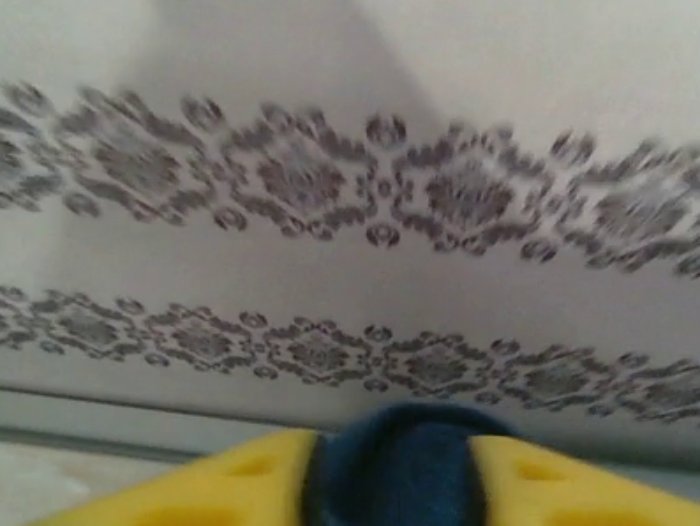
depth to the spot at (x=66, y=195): 0.272 m
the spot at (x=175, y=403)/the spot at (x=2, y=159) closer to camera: The spot at (x=2, y=159)
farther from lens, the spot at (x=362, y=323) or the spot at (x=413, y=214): The spot at (x=362, y=323)
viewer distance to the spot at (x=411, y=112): 0.212 m
